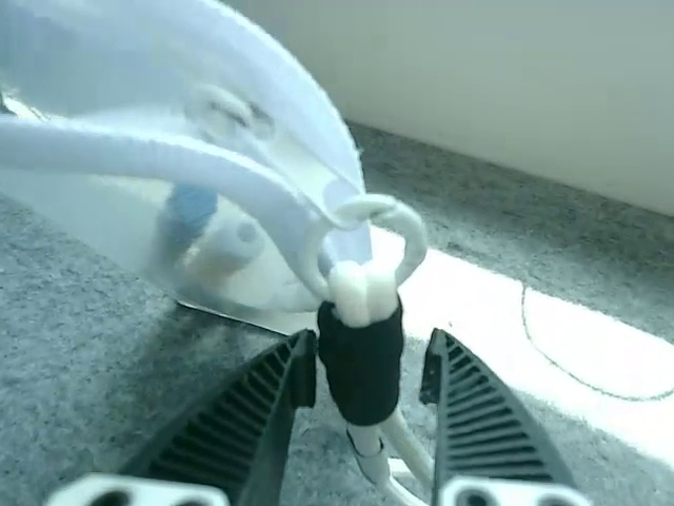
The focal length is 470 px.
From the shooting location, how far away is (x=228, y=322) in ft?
0.881

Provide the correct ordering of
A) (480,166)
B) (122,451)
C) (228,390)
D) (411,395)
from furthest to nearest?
(480,166), (411,395), (122,451), (228,390)

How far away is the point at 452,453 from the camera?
0.274 ft

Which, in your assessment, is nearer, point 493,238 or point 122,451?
point 122,451

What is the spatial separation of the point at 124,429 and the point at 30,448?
3.9cm

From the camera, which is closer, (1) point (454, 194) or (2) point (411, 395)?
(2) point (411, 395)

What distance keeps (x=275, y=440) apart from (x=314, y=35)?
1.408ft

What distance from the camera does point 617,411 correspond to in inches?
9.37

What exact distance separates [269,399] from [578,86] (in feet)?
1.183

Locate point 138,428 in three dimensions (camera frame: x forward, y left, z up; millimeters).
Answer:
(217, 96, -79)

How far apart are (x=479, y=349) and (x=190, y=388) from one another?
0.505 feet

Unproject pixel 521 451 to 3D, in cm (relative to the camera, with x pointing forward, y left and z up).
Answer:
(8.4, -3.0, -3.5)

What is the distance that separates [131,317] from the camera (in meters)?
0.267

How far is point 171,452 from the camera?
8.1 centimetres

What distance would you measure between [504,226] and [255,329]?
0.667 ft

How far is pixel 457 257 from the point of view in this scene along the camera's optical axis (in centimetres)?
32.5

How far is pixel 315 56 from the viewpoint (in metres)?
0.462

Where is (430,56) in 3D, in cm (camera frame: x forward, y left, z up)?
(40.7, -6.9, 16.8)

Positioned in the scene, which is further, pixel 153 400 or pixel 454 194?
pixel 454 194

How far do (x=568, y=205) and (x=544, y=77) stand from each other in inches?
4.00

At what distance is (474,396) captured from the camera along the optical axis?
9.9cm

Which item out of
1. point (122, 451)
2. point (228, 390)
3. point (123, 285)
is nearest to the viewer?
point (228, 390)

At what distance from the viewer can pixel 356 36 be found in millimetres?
430
